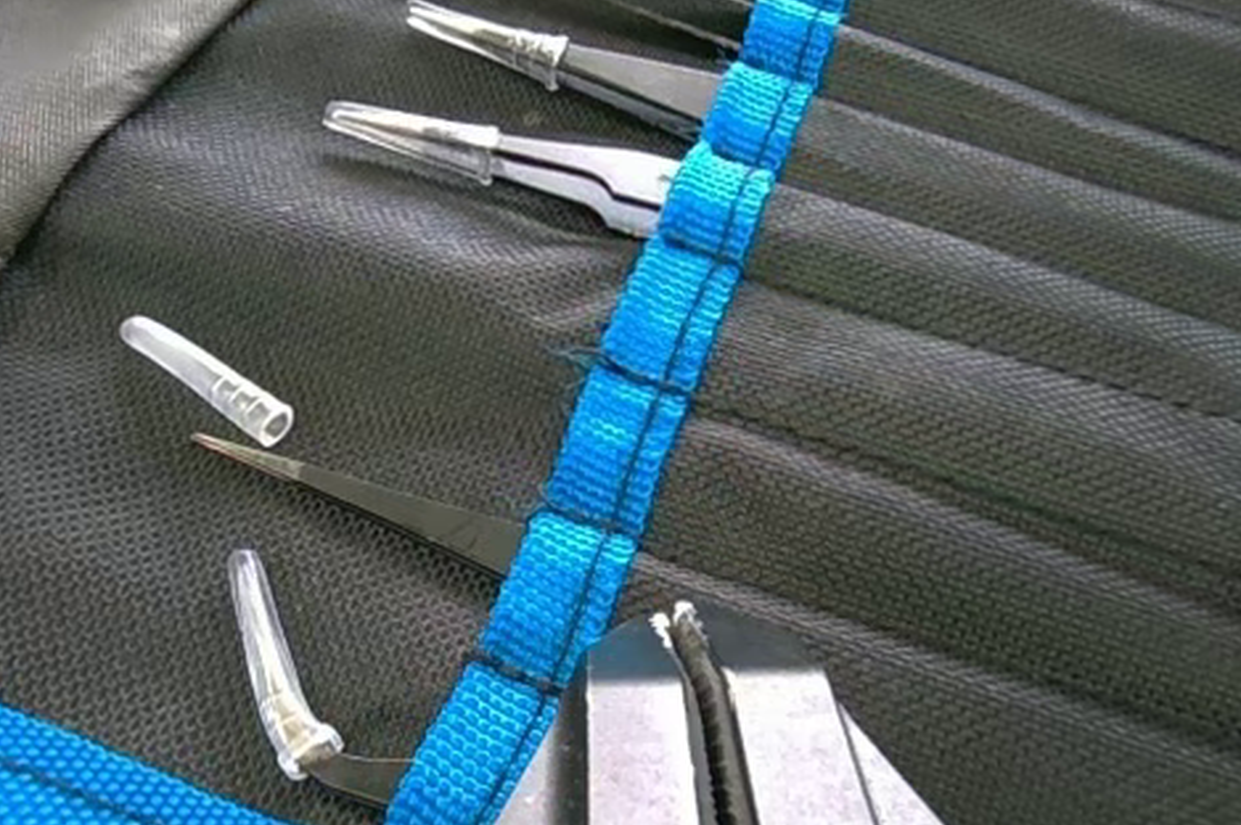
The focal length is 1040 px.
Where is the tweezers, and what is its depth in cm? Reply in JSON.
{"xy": [482, 538], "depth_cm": 11.8}
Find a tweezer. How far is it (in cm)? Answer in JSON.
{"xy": [617, 181], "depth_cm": 13.9}
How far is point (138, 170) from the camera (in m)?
0.14
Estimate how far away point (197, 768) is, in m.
0.10
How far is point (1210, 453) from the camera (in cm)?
12.2
